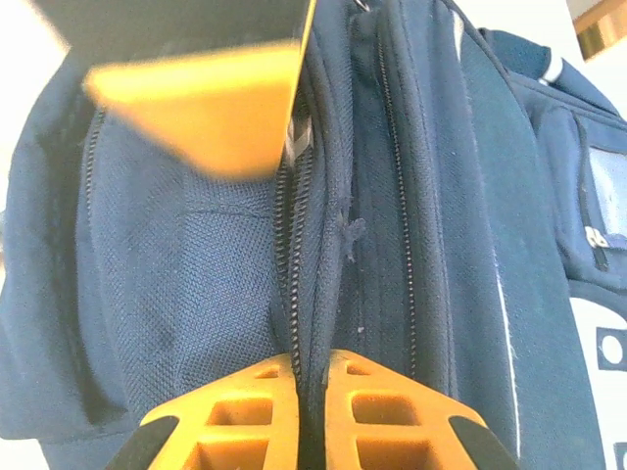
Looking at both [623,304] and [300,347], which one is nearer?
[300,347]

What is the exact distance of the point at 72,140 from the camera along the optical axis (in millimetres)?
120

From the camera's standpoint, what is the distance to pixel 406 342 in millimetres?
97

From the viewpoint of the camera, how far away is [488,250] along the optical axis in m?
0.122

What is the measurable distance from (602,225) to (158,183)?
29.6 centimetres

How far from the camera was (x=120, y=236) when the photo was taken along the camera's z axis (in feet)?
0.316

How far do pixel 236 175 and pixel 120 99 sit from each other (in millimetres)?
36

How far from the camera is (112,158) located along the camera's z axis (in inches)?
3.98

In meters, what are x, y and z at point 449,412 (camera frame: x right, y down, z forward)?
(0.023, 0.030, 0.064)

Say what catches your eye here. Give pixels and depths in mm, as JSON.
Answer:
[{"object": "open zip", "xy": [312, 323], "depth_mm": 80}]

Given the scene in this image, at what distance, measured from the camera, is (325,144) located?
0.291ft

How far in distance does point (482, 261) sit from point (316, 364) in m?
0.070

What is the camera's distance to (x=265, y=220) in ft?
0.315

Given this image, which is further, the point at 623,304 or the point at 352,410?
the point at 623,304

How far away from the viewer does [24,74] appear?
189 mm

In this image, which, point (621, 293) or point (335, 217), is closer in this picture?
point (335, 217)

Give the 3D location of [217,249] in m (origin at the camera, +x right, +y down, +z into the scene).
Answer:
(-0.022, 0.004, 0.093)
